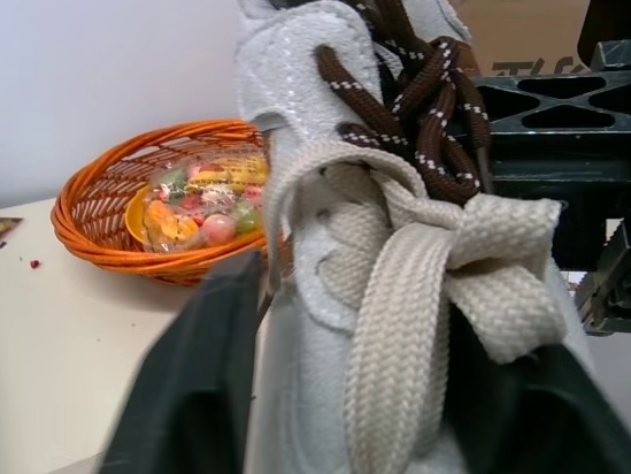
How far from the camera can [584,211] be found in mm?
98

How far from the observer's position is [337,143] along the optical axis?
0.08m

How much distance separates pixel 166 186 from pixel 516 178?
0.41 metres

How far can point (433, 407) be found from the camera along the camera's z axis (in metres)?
0.07

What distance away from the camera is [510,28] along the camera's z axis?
0.39 metres

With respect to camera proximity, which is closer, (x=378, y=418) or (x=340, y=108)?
(x=378, y=418)

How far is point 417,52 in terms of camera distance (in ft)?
0.30

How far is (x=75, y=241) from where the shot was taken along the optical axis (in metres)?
0.37

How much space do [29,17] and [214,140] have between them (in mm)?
230

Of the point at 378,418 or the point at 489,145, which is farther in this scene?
the point at 489,145

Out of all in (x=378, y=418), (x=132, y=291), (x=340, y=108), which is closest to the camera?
(x=378, y=418)

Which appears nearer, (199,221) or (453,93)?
(453,93)

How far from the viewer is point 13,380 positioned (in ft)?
1.08

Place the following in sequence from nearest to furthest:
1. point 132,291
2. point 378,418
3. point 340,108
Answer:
1. point 378,418
2. point 340,108
3. point 132,291

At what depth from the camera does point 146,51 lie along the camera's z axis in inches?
20.89

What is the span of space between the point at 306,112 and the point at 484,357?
0.05 metres

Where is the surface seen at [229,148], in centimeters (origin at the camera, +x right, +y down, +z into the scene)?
(-9.9, -10.1, 52.1)

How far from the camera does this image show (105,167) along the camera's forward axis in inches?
19.29

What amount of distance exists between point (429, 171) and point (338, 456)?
0.155 feet

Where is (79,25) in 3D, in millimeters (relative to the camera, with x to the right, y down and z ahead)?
(-261, -235, 494)

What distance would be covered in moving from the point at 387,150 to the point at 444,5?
5.5 cm

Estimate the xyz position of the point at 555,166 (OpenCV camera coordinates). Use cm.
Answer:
(5.0, -1.5, 9.5)

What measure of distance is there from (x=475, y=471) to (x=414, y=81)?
7.0 cm
